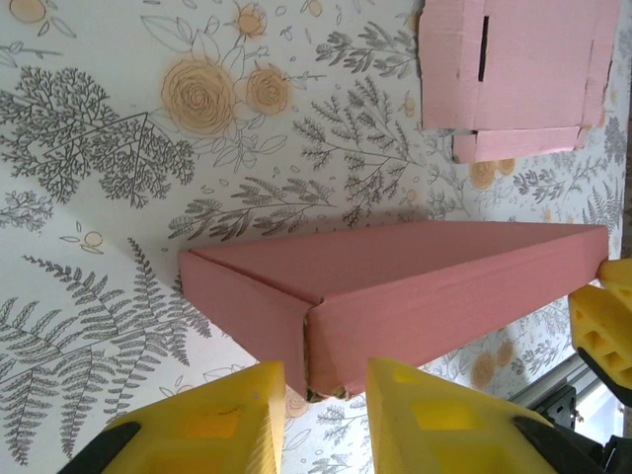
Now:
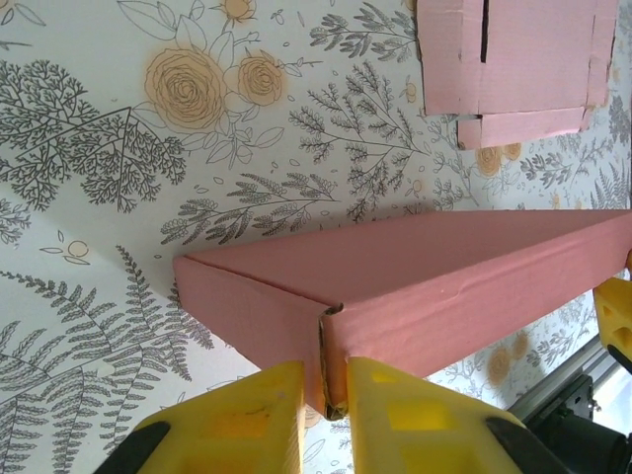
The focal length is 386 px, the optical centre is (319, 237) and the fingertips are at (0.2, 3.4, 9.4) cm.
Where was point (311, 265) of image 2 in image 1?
[301, 265]
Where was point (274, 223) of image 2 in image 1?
[274, 224]
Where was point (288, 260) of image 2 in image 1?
[282, 259]
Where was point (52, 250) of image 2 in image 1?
[71, 239]
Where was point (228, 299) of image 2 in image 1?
[227, 291]
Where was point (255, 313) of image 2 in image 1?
[249, 304]
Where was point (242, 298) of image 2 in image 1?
[239, 291]
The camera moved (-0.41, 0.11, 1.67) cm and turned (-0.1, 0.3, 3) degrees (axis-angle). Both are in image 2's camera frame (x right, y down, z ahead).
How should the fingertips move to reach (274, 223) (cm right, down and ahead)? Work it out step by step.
Match in image 1: (274, 224)
Lens distortion: small
With the camera's turn undone = (274, 224) rotated by (0.1, -0.3, -3) degrees = (271, 226)
Shift in x = 271 − 274 = -3 px, too small to triangulate
Estimated depth ≈ 22.3 cm
Right of the camera = (x − centre x) × depth / focal length = (274 − 319) × 22.3 / 386 = -2.6 cm
Down from the camera = (y − centre y) × depth / focal length = (223 − 237) × 22.3 / 386 = -0.8 cm
From the fingertips = (right, down, depth) − fingertips = (-2.6, -0.8, 22.3) − (0.2, 3.4, 9.4) = (-2.8, -4.2, 12.9) cm
Is that point where the fingertips would close? no
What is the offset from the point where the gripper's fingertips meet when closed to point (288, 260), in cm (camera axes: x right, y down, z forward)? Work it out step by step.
Match in image 1: (282, 259)
Lens distortion: small
With the camera's turn undone = (282, 259) rotated by (0.1, -0.3, -3) degrees = (281, 260)
Shift in x = 281 − 288 = -7 px, too small to triangulate
Estimated depth ≈ 15.1 cm
Right of the camera = (x − centre x) × depth / focal length = (288 − 319) × 15.1 / 386 = -1.2 cm
Down from the camera = (y − centre y) × depth / focal length = (260 − 237) × 15.1 / 386 = 0.9 cm
From the fingertips = (right, down, depth) − fingertips = (-1.2, 0.9, 15.1) − (0.2, 3.4, 9.4) = (-1.4, -2.5, 5.7) cm
Is that point where the fingertips would close? no
